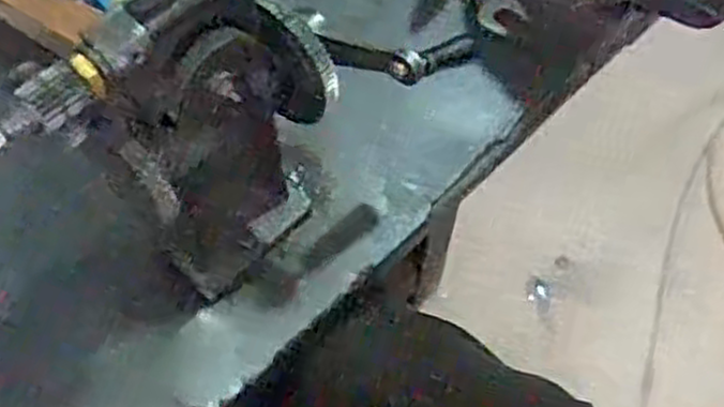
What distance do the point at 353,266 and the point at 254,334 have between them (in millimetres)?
69

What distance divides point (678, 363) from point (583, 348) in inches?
4.77

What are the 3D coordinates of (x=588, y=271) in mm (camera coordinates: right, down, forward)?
(306, 90, 1157)

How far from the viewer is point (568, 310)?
1147 mm

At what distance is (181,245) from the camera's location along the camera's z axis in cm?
45.9

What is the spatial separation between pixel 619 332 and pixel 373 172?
0.73 m

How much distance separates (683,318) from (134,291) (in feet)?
2.88

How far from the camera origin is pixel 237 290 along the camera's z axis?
464 mm

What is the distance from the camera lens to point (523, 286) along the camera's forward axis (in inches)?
45.61

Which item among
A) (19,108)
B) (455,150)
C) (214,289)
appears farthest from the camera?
(455,150)

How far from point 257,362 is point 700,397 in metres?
0.85

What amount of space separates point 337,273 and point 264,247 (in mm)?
44

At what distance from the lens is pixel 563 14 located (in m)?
0.58

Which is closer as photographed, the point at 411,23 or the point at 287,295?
the point at 287,295

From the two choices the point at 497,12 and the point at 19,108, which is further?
the point at 497,12

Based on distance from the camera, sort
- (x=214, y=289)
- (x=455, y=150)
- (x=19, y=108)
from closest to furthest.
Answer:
(x=19, y=108)
(x=214, y=289)
(x=455, y=150)

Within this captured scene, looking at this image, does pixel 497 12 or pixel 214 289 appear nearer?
pixel 214 289

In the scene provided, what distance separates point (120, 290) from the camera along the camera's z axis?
1.468 ft

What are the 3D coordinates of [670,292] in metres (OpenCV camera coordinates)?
(0.406, 0.116, 1.131)

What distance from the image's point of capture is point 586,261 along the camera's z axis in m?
1.17

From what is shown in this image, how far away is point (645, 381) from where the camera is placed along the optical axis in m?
1.13

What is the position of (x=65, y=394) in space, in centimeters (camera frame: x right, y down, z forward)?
(-15.4, 9.8, 43.7)

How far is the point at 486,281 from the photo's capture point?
1.16 meters
